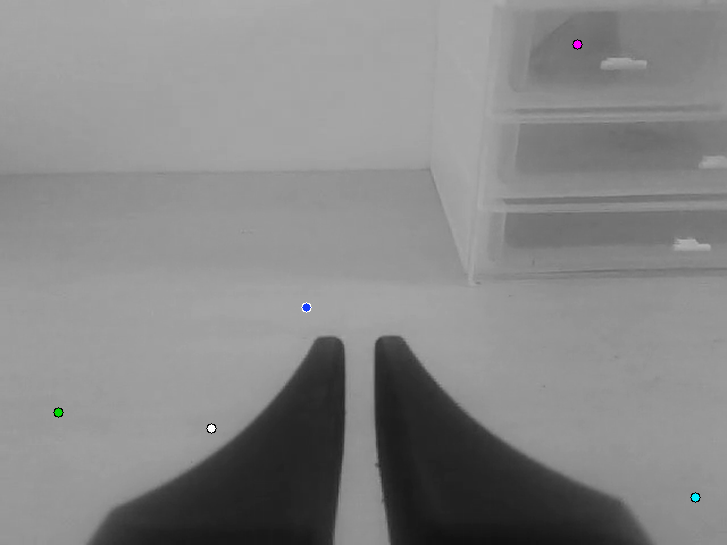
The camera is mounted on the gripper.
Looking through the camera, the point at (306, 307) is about 18 inches away.
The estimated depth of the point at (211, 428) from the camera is 14 inches.
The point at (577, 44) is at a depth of 15 inches.
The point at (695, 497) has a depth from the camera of 12 inches.
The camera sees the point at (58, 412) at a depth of 14 inches.
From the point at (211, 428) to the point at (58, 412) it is 4 inches.
